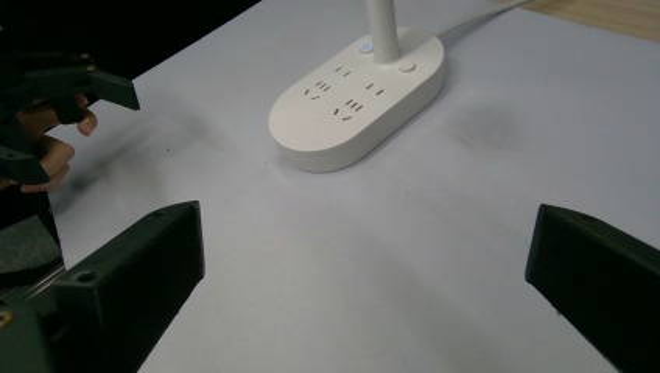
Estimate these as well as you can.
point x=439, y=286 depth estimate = 21.3 cm
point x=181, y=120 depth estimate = 39.1 cm
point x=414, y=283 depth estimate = 21.8 cm
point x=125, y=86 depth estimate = 27.8 cm
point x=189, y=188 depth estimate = 32.3 cm
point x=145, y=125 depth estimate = 40.7 cm
